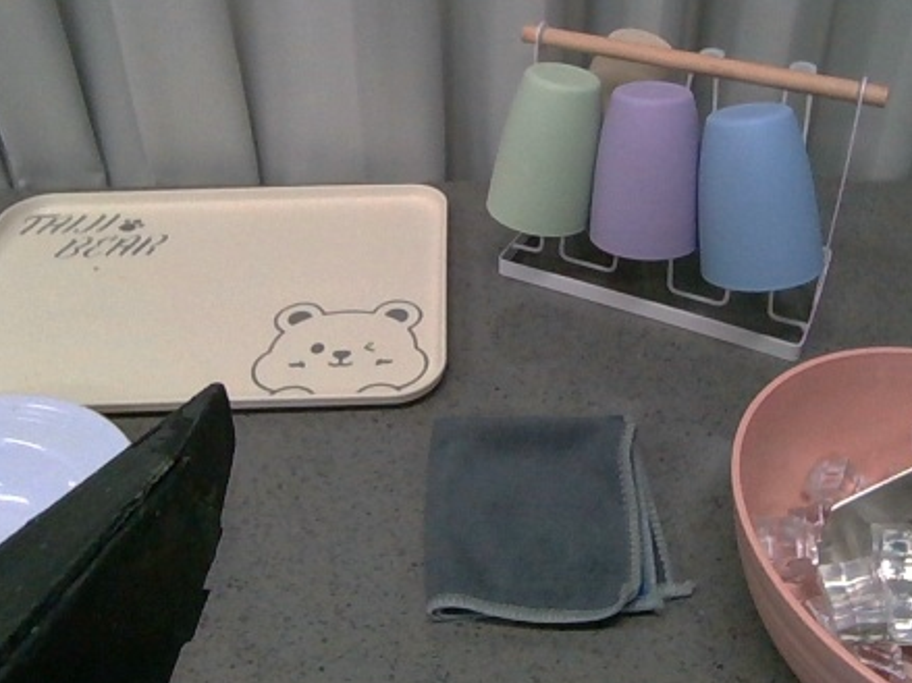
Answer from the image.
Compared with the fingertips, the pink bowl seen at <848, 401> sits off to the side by 174 millimetres to the right.
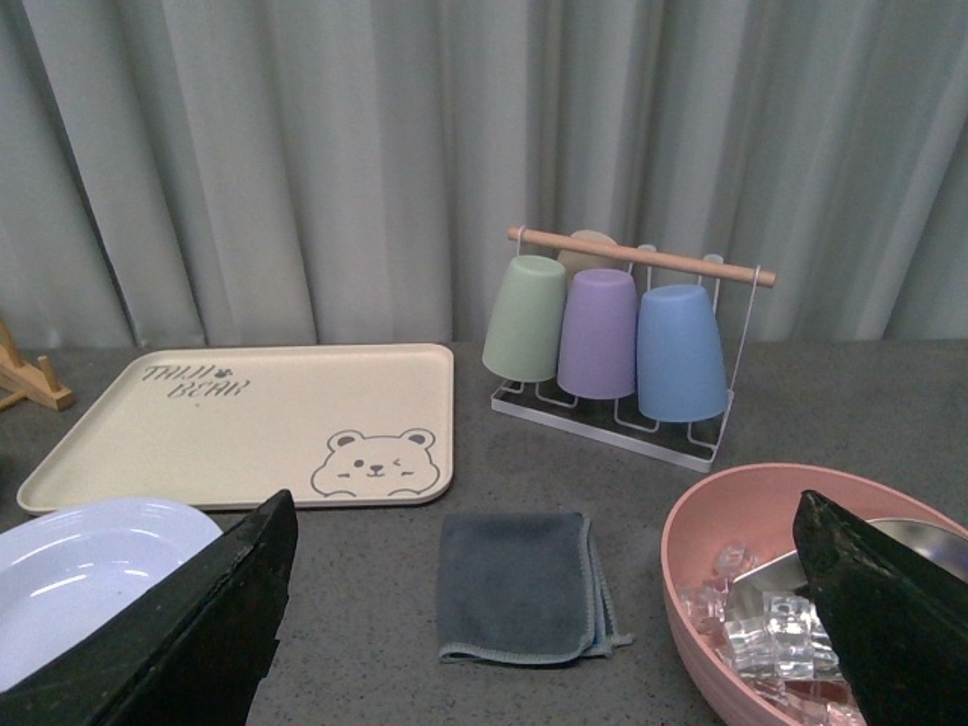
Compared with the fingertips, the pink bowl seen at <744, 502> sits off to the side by 173 millimetres to the right.
